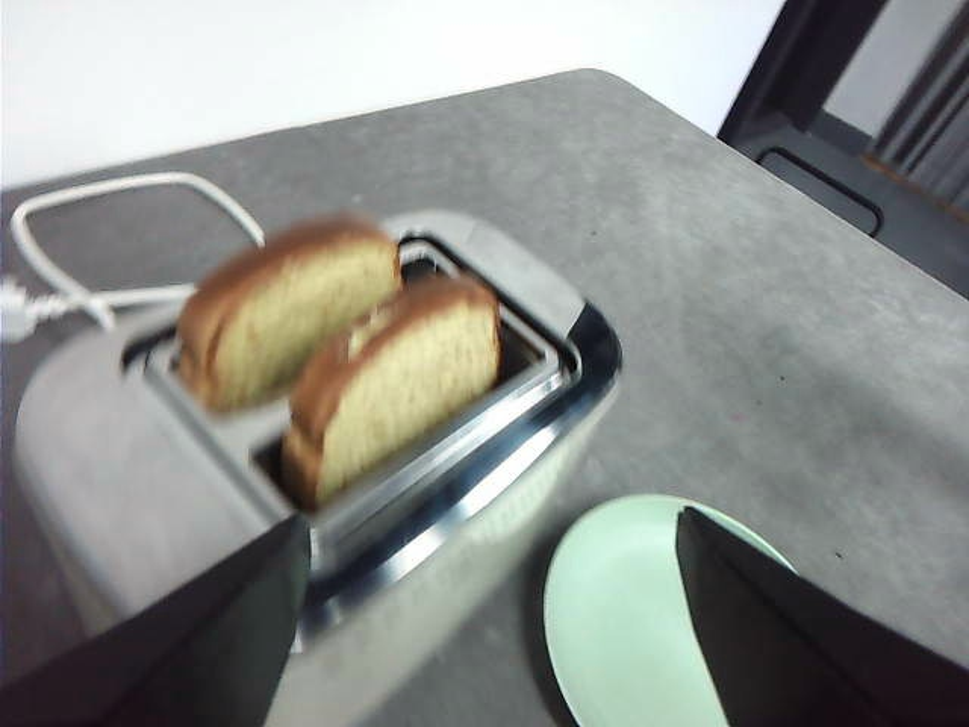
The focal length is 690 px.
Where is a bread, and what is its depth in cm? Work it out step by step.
Position in the image: (264, 311)
Endpoints: (187, 385), (369, 224)
Apparent size = √((369 − 187)² + (385 − 224)²) = 243 px
Physical size ≈ 9.9 cm
Distance from the camera = focal length × physical size ÷ apparent size = 690 × 9.9 ÷ 243 = 28.1 cm
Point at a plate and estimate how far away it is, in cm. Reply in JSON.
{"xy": [624, 650], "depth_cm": 43.1}
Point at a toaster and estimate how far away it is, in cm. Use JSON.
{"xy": [146, 485], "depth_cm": 23.4}
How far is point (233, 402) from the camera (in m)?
0.275
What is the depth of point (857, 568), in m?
0.529
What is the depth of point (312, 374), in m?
0.247
